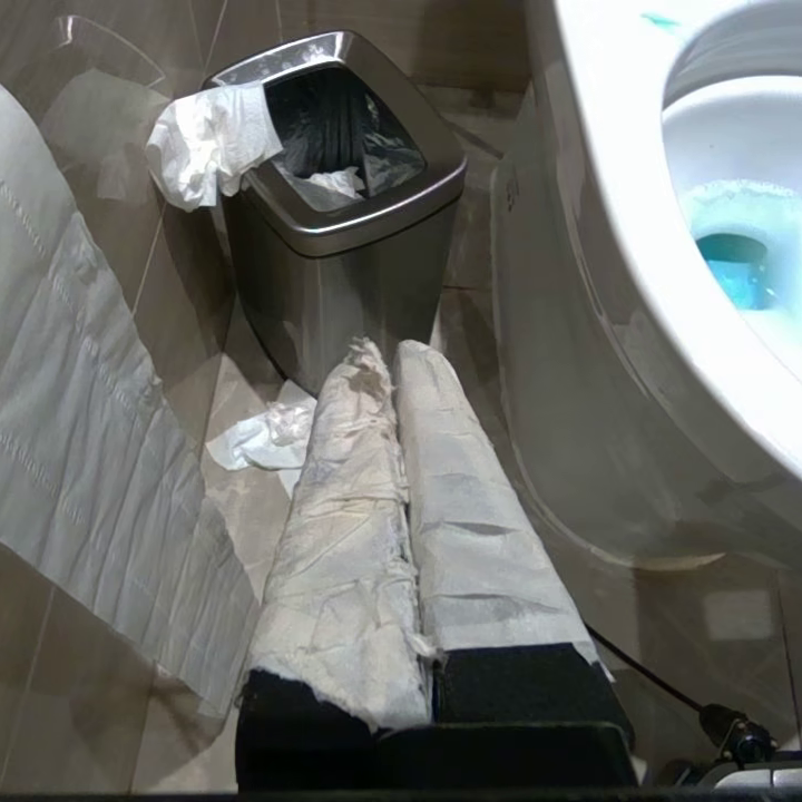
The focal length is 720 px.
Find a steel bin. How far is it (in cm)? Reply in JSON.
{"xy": [335, 223], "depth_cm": 58.1}
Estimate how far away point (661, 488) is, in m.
0.486
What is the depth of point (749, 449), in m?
0.348
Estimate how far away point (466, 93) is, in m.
1.060
